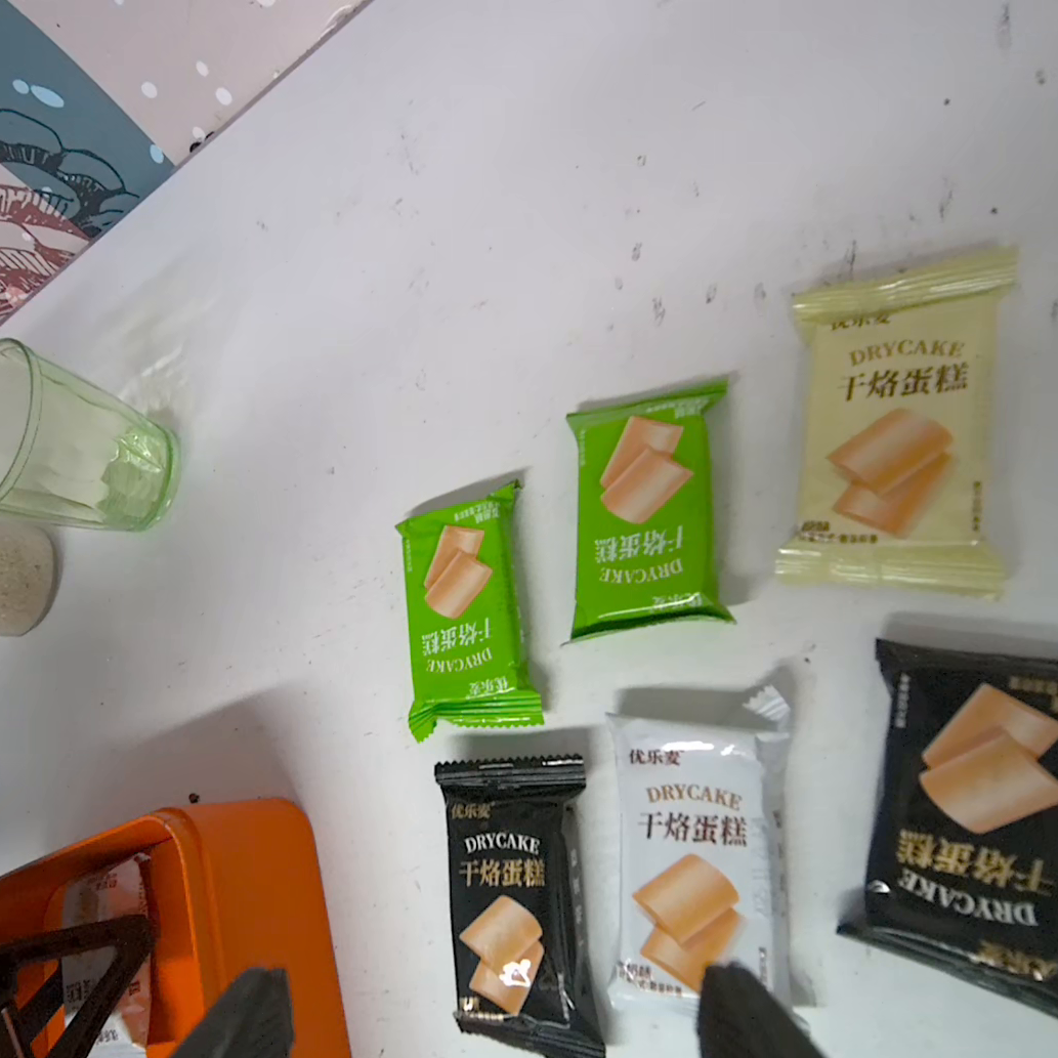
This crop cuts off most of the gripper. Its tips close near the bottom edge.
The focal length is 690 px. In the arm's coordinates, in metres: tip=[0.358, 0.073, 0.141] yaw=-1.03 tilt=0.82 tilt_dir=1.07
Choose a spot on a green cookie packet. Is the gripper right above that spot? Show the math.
Green cookie packet: at (467, 646)
Going straight down, the gripper lands at: (683, 885)
Error right in the image ≈ -0.070 m
Error up in the image ≈ 0.069 m
Image right, in the arm's axes = (cos(yaw), sin(yaw)) = (cos(-1.03), sin(-1.03)) = (0.515, -0.857)
Image up, in the arm's axes = (-sin(yaw), cos(yaw)) = (0.857, 0.515)
Move = error right · image right + error up · image up = -0.070 · (0.515, -0.857) + 0.069 · (0.857, 0.515) = (0.023, 0.096) m
New position = tip + move = (0.358, 0.073) + (0.023, 0.096) = (0.381, 0.169) m
Length of the move = √(0.023² + 0.096²) = 0.099 m
Lined up (within 0.02 m)? 0.099 ≥ 0.02, so no
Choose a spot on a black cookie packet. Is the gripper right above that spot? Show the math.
Black cookie packet: at (992, 770)
Going straight down, the gripper lands at: (683, 885)
Error right in the image ≈ 0.076 m
Error up in the image ≈ 0.030 m
Image right, in the arm's axes = (cos(yaw), sin(yaw)) = (cos(-1.03), sin(-1.03)) = (0.515, -0.857)
Image up, in the arm's axes = (-sin(yaw), cos(yaw)) = (0.857, 0.515)
Move = error right · image right + error up · image up = 0.076 · (0.515, -0.857) + 0.030 · (0.857, 0.515) = (0.065, -0.050) m
New position = tip + move = (0.358, 0.073) + (0.065, -0.050) = (0.423, 0.023) m
Length of the move = √(0.065² + (-0.050)²) = 0.082 m
Lined up (within 0.02 m)? 0.082 ≥ 0.02, so no
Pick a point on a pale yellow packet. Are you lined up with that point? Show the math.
Pale yellow packet: at (897, 335)
Going straight down, the gripper lands at: (683, 885)
Error right in the image ≈ 0.068 m
Error up in the image ≈ 0.141 m
Image right, in the arm's axes = (cos(yaw), sin(yaw)) = (cos(-1.03), sin(-1.03)) = (0.515, -0.857)
Image up, in the arm's axes = (-sin(yaw), cos(yaw)) = (0.857, 0.515)
Move = error right · image right + error up · image up = 0.068 · (0.515, -0.857) + 0.141 · (0.857, 0.515) = (0.156, 0.014) m
New position = tip + move = (0.358, 0.073) + (0.156, 0.014) = (0.514, 0.087) m
Length of the move = √(0.156² + 0.014²) = 0.157 m
Lined up (within 0.02 m)? 0.157 ≥ 0.02, so no
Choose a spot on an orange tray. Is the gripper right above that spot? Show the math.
Orange tray: at (235, 873)
Going straight down, the gripper lands at: (683, 885)
Error right in the image ≈ -0.151 m
Error up in the image ≈ -0.004 m
Image right, in the arm's axes = (cos(yaw), sin(yaw)) = (cos(-1.03), sin(-1.03)) = (0.515, -0.857)
Image up, in the arm's axes = (-sin(yaw), cos(yaw)) = (0.857, 0.515)
Move = error right · image right + error up · image up = -0.151 · (0.515, -0.857) + (-0.004) · (0.857, 0.515) = (-0.081, 0.127) m
New position = tip + move = (0.358, 0.073) + (-0.081, 0.127) = (0.277, 0.200) m
Length of the move = √((-0.081)² + 0.127²) = 0.151 m
Lined up (within 0.02 m)? 0.151 ≥ 0.02, so no
